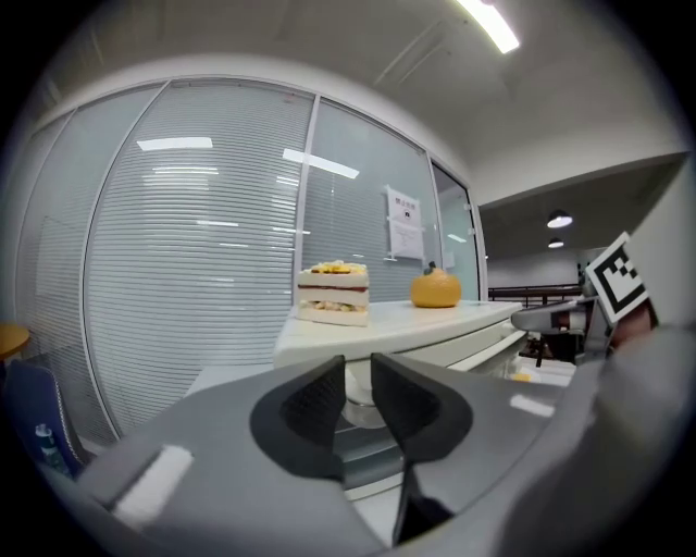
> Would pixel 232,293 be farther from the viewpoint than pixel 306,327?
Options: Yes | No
Yes
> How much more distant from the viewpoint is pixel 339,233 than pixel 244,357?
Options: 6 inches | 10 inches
10 inches
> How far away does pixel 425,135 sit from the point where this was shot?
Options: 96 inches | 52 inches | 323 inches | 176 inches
52 inches
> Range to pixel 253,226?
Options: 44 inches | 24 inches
24 inches
